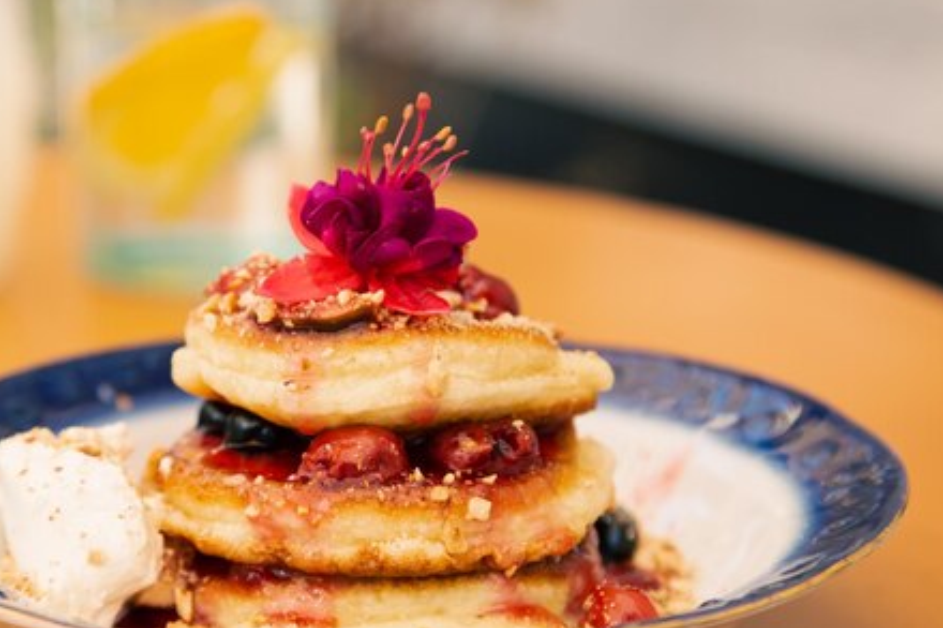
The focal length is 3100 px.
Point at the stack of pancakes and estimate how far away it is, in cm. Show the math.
Position in the image: (378, 474)
Edge pixels: (151, 466), (609, 487)
Apparent span = √((609 − 151)² + (487 − 466)²) = 458 px
Physical span ≈ 9.5 cm
Depth = focal length × physical span ÷ apparent span = 3100 × 9.5 ÷ 458 = 64.3 cm
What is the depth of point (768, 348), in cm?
93.7
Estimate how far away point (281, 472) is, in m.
0.645
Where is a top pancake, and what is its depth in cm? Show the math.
Position in the image: (378, 365)
Edge pixels: (176, 352), (609, 382)
Apparent span = √((609 − 176)² + (382 − 352)²) = 434 px
Physical span ≈ 8.9 cm
Depth = focal length × physical span ÷ apparent span = 3100 × 8.9 ÷ 434 = 63.6 cm
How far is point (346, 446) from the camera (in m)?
0.633
